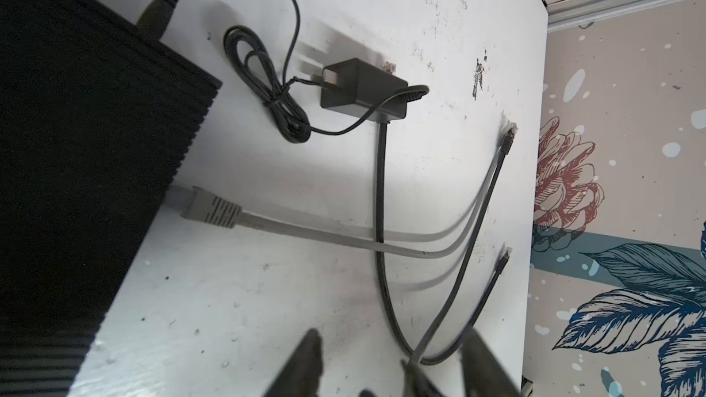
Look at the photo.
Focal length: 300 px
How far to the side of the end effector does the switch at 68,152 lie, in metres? 0.10 m left
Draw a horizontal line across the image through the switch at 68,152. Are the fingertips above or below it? below
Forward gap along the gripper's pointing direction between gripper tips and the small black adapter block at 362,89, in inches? 5 in
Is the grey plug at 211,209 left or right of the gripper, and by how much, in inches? 3 in left
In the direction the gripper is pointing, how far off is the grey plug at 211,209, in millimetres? 52 mm
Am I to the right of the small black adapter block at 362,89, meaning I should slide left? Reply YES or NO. YES
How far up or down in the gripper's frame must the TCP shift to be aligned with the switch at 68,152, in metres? 0.05 m up
